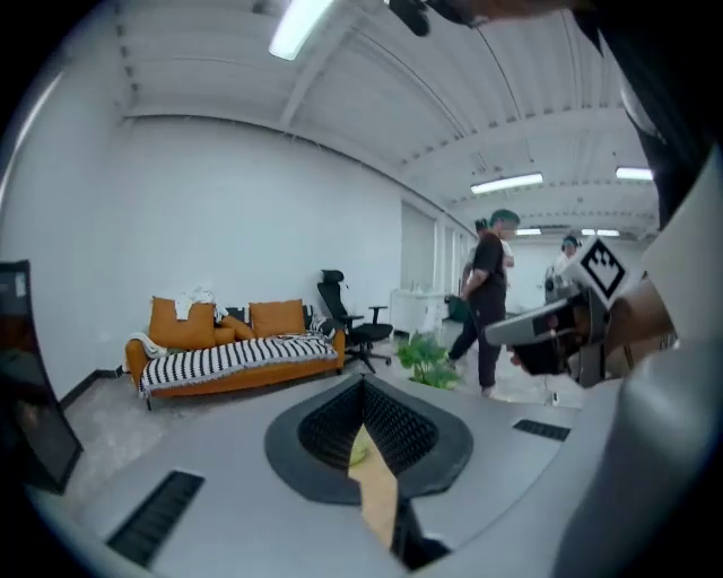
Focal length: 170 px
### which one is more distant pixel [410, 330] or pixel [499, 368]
pixel [410, 330]

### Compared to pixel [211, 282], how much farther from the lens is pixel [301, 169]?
roughly 42 centimeters

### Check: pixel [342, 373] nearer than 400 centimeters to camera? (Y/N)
Y

